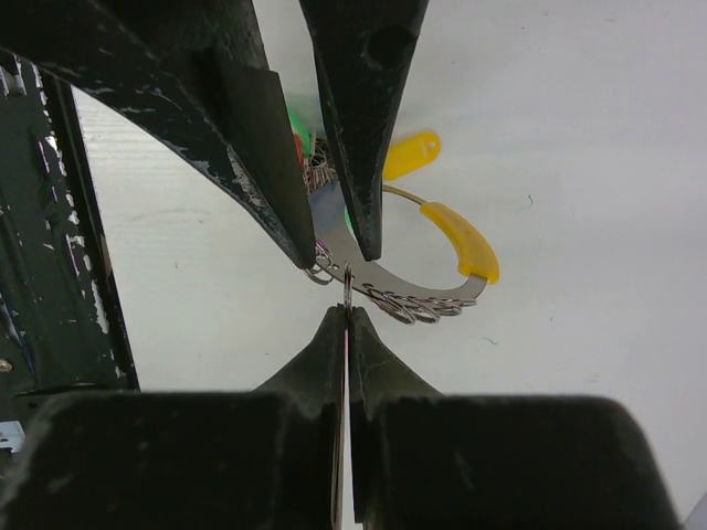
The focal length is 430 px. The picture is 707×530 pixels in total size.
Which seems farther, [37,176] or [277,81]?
[37,176]

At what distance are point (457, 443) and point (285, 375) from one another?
0.061 metres

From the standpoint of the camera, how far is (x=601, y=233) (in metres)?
0.349

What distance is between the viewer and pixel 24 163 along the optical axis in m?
0.260

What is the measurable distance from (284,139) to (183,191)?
0.622ft

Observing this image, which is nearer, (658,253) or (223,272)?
(223,272)

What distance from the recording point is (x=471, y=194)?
1.034 feet

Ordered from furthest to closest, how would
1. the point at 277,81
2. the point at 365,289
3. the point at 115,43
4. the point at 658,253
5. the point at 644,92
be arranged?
the point at 658,253
the point at 644,92
the point at 365,289
the point at 277,81
the point at 115,43

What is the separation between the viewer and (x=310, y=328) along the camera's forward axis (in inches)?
13.93

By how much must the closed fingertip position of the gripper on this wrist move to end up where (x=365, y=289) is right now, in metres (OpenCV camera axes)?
(0.006, -0.009, -0.006)

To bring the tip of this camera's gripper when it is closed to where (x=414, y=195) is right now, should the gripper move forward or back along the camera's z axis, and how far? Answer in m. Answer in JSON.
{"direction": "forward", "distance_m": 0.160}

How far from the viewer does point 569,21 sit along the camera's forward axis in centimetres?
26.6

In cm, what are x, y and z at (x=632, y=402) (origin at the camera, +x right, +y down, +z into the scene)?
(30.6, 14.9, 46.8)

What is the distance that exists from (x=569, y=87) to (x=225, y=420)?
0.325 m

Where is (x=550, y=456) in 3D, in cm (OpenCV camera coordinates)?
(1.4, 1.4, 3.1)

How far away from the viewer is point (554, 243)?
1.140 feet

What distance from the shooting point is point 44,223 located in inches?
10.97

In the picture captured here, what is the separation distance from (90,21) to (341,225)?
0.402ft

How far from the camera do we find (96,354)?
33.4 cm

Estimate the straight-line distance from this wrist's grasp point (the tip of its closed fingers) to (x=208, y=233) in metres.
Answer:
0.185

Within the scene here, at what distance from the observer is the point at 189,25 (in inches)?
2.68

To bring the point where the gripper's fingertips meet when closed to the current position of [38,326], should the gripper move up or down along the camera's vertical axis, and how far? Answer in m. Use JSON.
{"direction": "down", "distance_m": 0.027}

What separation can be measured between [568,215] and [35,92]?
14.41 inches

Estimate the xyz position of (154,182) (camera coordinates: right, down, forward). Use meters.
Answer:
(-0.129, -0.054, 0.278)

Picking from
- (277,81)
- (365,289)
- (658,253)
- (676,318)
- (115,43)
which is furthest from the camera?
(676,318)

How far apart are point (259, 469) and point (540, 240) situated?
0.352m

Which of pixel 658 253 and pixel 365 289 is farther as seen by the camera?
pixel 658 253
